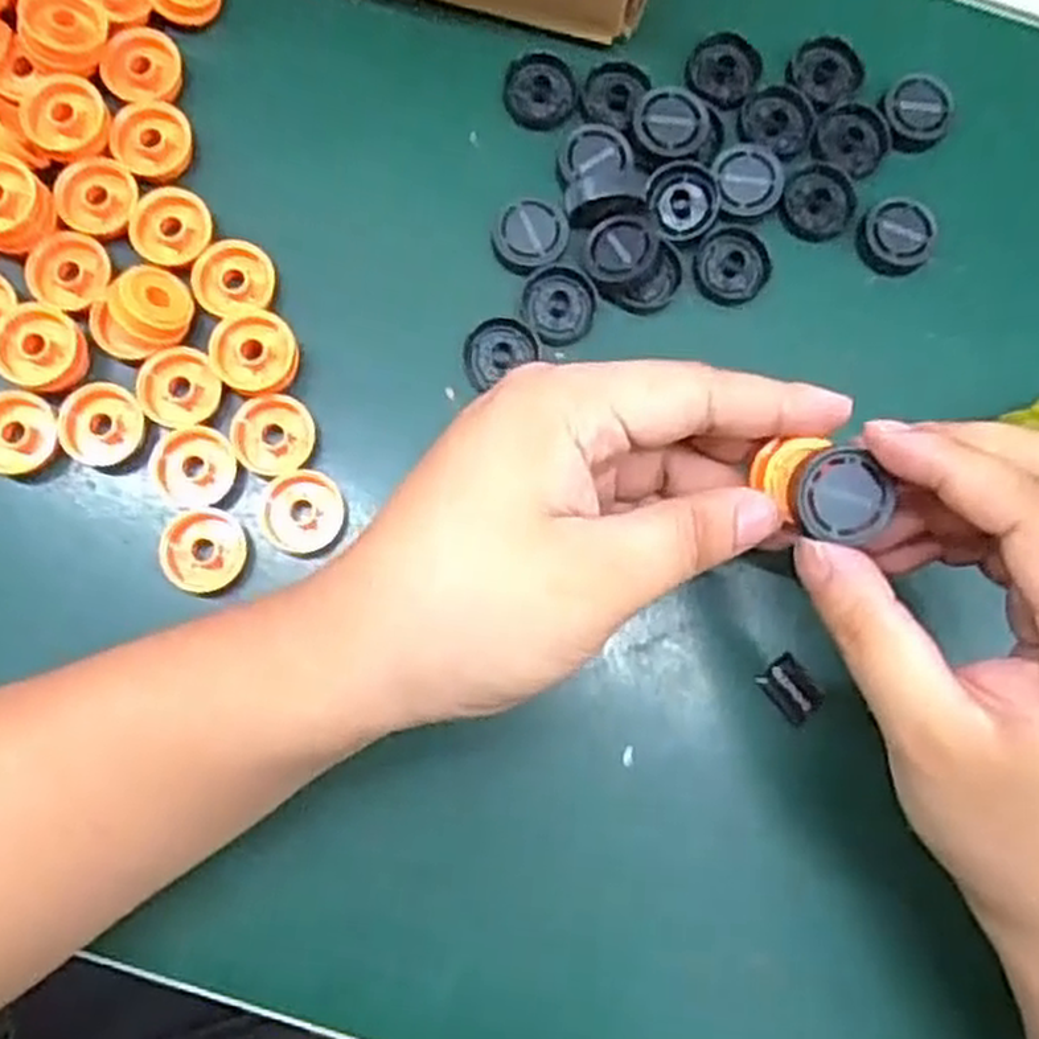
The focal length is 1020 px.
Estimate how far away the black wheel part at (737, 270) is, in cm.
34.6
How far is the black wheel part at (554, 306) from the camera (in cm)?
33.7
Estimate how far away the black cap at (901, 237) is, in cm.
34.9
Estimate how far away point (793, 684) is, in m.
0.326
